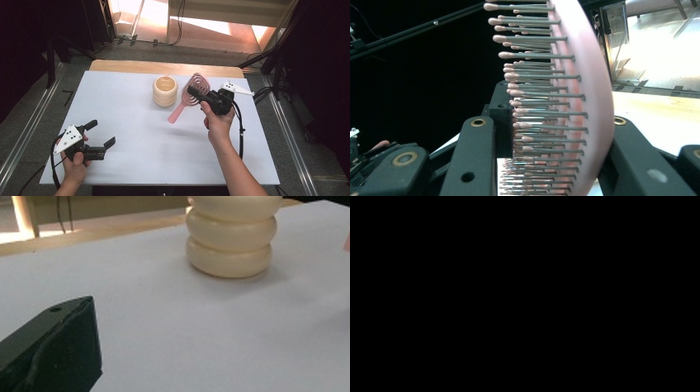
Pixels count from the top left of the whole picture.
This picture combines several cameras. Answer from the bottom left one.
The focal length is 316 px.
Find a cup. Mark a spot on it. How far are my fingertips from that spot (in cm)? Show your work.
Where the fingertips would meet: at (249, 307), depth ≈ 11.2 cm
Cup: at (230, 222), depth ≈ 32.3 cm
Forward = object depth - fingertip depth = 32.3 - 11.2 = 21.1 cm
Right of the fingertips ≈ 0.0 cm
Down from the fingertips ≈ -8.3 cm
Straight-line distance = √(forward² + right² + down²) = √(21.1² + 0.0² + (-8.3)²) = 22.7 cm
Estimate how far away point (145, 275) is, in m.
0.35
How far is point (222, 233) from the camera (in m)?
0.33
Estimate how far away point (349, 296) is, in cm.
34.4
